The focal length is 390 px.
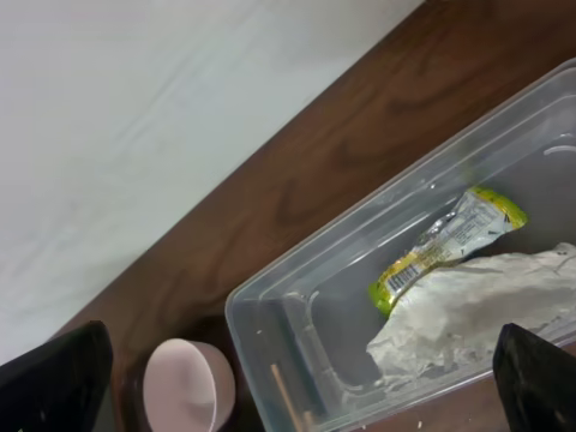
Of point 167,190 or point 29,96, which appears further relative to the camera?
point 167,190

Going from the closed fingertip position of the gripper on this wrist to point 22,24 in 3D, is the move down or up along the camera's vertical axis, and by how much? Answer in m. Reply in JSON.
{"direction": "up", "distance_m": 0.159}

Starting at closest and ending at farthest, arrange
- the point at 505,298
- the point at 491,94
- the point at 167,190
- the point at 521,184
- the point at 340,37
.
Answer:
the point at 505,298, the point at 521,184, the point at 491,94, the point at 340,37, the point at 167,190

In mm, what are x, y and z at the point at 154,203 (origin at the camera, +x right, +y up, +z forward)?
(-164, 16, 483)

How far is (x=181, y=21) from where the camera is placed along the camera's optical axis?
0.296 m

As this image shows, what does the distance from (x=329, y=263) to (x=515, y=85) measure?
0.726 feet

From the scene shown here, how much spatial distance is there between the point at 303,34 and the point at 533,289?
283 mm

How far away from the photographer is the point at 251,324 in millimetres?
355

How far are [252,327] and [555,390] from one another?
0.304 meters

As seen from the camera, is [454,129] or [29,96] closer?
[29,96]

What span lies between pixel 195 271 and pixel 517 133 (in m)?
0.395

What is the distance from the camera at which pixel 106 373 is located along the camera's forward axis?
0.096m

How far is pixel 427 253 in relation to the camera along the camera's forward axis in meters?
0.313

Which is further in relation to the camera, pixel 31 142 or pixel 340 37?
pixel 340 37

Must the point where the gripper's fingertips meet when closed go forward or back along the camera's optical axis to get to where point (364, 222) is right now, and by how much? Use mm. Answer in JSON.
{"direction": "forward", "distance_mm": 208}

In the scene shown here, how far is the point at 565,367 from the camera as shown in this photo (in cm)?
7.1

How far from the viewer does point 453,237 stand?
0.307 meters

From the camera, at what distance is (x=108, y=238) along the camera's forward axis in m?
0.509

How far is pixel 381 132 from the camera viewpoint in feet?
1.254

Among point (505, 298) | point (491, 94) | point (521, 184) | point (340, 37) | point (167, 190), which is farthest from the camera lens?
point (167, 190)

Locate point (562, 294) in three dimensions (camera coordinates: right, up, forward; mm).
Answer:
(199, -57, 275)

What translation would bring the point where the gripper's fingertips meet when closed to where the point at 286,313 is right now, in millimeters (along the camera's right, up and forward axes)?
(-4, -68, 315)

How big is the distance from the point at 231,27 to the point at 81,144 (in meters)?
0.174

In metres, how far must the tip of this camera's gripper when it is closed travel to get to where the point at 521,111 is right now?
0.228

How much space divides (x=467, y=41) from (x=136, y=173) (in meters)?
0.352

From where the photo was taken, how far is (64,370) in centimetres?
7.9

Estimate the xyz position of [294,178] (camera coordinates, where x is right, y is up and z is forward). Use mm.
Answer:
(8, 42, 436)
